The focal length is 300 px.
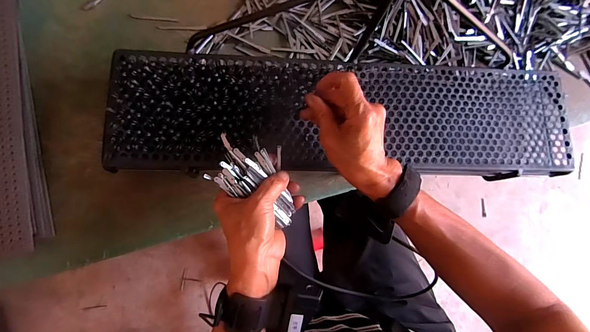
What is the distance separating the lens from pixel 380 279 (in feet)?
1.484

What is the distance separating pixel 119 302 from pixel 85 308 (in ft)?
0.294

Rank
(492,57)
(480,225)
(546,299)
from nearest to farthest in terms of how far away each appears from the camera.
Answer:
1. (546,299)
2. (492,57)
3. (480,225)

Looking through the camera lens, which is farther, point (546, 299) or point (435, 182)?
point (435, 182)

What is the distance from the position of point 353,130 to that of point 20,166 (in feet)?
1.325

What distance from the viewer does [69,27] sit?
436 millimetres

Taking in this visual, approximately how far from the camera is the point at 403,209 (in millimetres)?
310

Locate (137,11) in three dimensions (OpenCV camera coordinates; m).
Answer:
(-0.237, -0.233, 0.452)

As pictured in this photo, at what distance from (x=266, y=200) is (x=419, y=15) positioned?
0.380 m

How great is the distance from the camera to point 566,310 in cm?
27.5

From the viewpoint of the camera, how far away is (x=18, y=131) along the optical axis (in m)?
0.378

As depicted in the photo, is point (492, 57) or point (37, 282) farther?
point (37, 282)

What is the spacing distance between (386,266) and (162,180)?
35.2 cm

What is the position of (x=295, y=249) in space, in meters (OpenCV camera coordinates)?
(0.001, 0.131, 0.469)

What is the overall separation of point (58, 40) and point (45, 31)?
1.9 cm

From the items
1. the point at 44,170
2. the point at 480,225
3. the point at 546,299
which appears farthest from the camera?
the point at 480,225

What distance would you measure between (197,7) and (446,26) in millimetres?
380

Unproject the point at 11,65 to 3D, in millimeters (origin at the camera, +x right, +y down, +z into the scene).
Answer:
(-364, -128, 386)

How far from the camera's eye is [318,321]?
0.393 metres

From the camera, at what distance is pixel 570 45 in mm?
497

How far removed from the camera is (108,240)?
39.7 cm

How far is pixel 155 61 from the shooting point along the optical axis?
37.0 centimetres
